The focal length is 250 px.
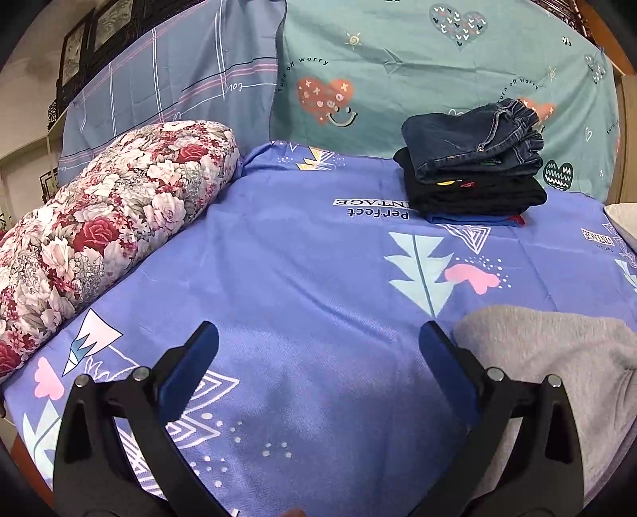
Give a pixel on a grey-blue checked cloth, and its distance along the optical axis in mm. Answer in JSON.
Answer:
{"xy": [179, 72], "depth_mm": 524}

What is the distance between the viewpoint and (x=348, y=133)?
59.5cm

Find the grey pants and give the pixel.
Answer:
(557,358)

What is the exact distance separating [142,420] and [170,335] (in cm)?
22.2

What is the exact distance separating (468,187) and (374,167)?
282 millimetres

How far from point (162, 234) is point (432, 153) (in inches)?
18.75

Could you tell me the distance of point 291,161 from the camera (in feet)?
1.935

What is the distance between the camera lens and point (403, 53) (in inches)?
16.73

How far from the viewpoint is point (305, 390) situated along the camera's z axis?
17.9 centimetres

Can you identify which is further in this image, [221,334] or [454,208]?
[454,208]

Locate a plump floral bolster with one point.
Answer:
[100, 223]

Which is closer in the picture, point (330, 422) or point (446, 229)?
point (330, 422)

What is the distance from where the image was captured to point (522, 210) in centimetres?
33.9

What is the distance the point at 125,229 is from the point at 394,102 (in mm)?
637

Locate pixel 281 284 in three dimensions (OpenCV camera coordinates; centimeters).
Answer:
(-4.5, 3.8, 29.2)

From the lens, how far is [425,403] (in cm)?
15.6

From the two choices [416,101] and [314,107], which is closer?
[416,101]

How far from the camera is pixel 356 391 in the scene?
17.5 centimetres

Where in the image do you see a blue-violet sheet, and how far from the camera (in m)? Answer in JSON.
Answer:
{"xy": [303, 278], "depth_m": 0.298}

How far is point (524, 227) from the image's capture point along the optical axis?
348mm

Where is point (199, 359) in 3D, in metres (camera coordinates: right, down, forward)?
(-0.050, 0.044, 0.087)
